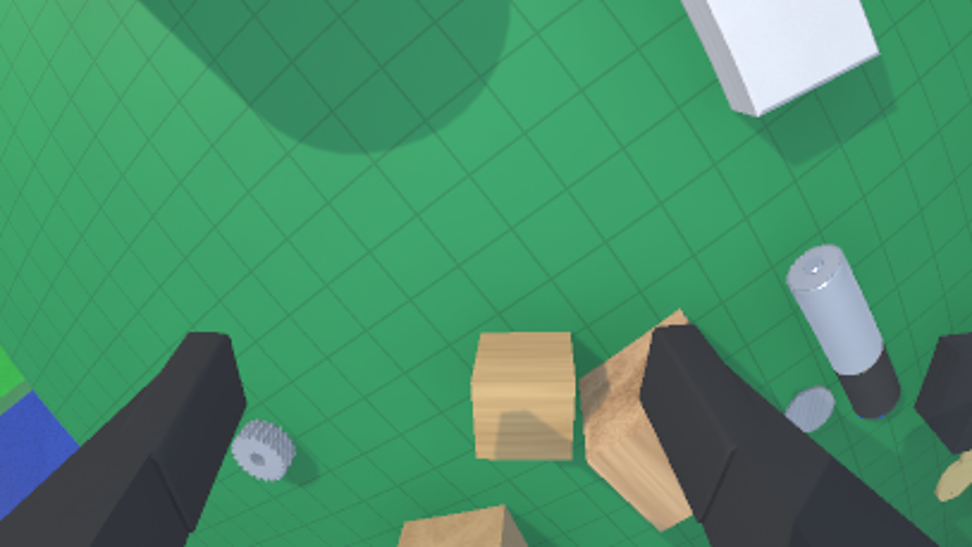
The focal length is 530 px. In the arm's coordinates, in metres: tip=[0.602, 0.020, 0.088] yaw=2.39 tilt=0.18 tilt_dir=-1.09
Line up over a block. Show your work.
Block: pixel (524, 395)
Going straight down, the gripper lands at: (481, 239)
Offset right in the picture ≈ 0.016 m
Offset up in the picture ≈ -0.036 m
Picture right, in the arm's axes = (cos(yaw), sin(yaw)) = (cos(2.39), sin(2.39)) = (-0.731, 0.683)
Picture up, in the arm's axes = (-sin(yaw), cos(yaw)) = (-0.683, -0.731)
Move = offset right × picture right + offset up × picture up = 0.016 × (-0.731, 0.683) + (-0.036) × (-0.683, -0.731) = (0.013, 0.037) m
Goal = tip + move = (0.602, 0.020) + (0.013, 0.037) = (0.615, 0.057) m
Length of the move = √(0.013² + 0.037²) = 0.039 m
Lined up before the move (within 0.02 m)? 0.039 ≥ 0.02, so no
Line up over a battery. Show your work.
Battery: pixel (846, 330)
Going straight down, the gripper lands at: (481, 239)
Offset right in the picture ≈ 0.118 m
Offset up in the picture ≈ -0.018 m
Picture right, in the arm's axes = (cos(yaw), sin(yaw)) = (cos(2.39), sin(2.39)) = (-0.731, 0.683)
Picture up, in the arm's axes = (-sin(yaw), cos(yaw)) = (-0.683, -0.731)
Move = offset right × picture right + offset up × picture up = 0.118 × (-0.731, 0.683) + (-0.018) × (-0.683, -0.731) = (-0.074, 0.094) m
Goal = tip + move = (0.602, 0.020) + (-0.074, 0.094) = (0.528, 0.114) m
Length of the move = √((-0.074)² + 0.094²) = 0.120 m
Lined up before the move (within 0.02 m)? 0.120 ≥ 0.02, so no
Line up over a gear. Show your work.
Gear: pixel (268, 445)
Going straight down, the gripper lands at: (481, 239)
Offset right in the picture ≈ -0.081 m
Offset up in the picture ≈ -0.086 m
Picture right, in the arm's axes = (cos(yaw), sin(yaw)) = (cos(2.39), sin(2.39)) = (-0.731, 0.683)
Picture up, in the arm's axes = (-sin(yaw), cos(yaw)) = (-0.683, -0.731)
Move = offset right × picture right + offset up × picture up = -0.081 × (-0.731, 0.683) + (-0.086) × (-0.683, -0.731) = (0.118, 0.008) m
Goal = tip + move = (0.602, 0.020) + (0.118, 0.008) = (0.720, 0.028) m
Length of the move = √(0.118² + 0.008²) = 0.118 m
Lined up before the move (within 0.02 m)? 0.118 ≥ 0.02, so no
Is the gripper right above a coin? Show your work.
Coin: pixel (810, 409)
Going straight down, the gripper lands at: (481, 239)
Offset right in the picture ≈ 0.128 m
Offset up in the picture ≈ -0.062 m
Picture right, in the arm's axes = (cos(yaw), sin(yaw)) = (cos(2.39), sin(2.39)) = (-0.731, 0.683)
Picture up, in the arm's axes = (-sin(yaw), cos(yaw)) = (-0.683, -0.731)
Move = offset right × picture right + offset up × picture up = 0.128 × (-0.731, 0.683) + (-0.062) × (-0.683, -0.731) = (-0.051, 0.133) m
Goal = tip + move = (0.602, 0.020) + (-0.051, 0.133) = (0.551, 0.153) m
Length of the move = √((-0.051)² + 0.133²) = 0.142 m
Lined up (within 0.02 m)? 0.142 ≥ 0.02, so no
